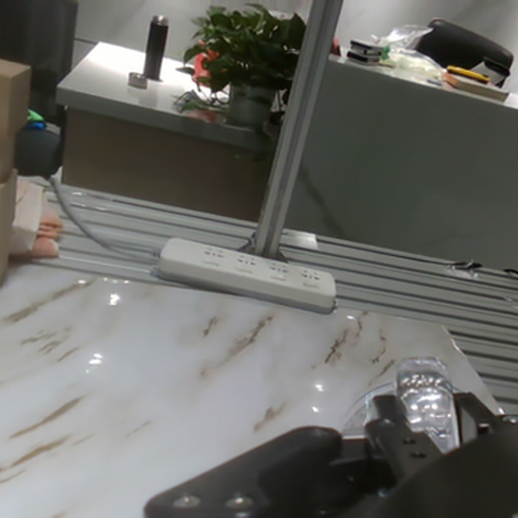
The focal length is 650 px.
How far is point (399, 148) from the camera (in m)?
1.98
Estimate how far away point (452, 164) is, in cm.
200.8
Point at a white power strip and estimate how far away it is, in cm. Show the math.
Position in the image: (199, 265)
Endpoints: (161, 256), (336, 295)
Span in pixels = sqrt((336 - 161)^2 + (295 - 256)^2) = 179 px
Actual span: about 22.1 cm
Distance from the camera = focal length * actual span / span in pixels = 650 * 22.1 / 179 = 80.3 cm
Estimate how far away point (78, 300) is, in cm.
70.1
